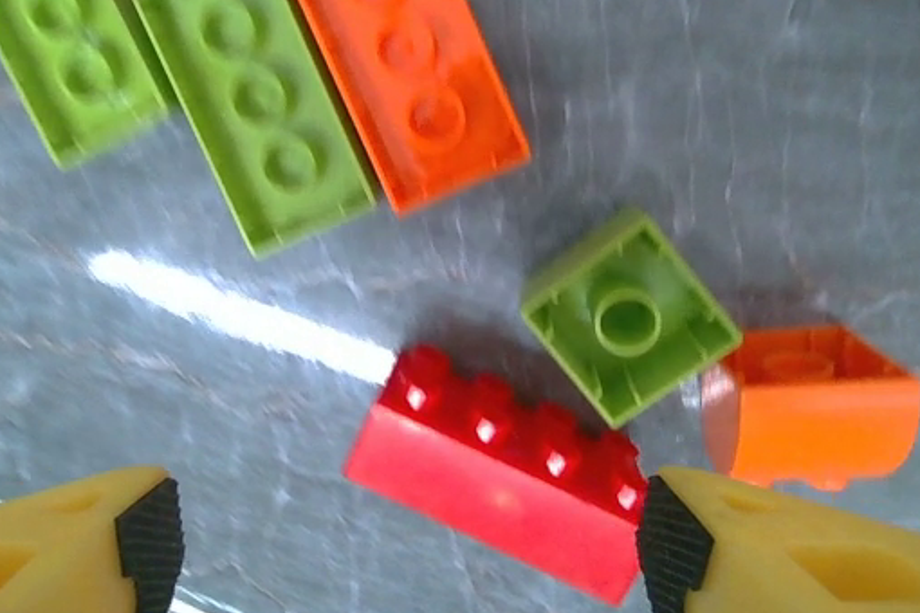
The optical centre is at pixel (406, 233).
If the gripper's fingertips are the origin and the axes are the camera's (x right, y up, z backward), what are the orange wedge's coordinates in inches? (3.0, 0.1, -1.5)
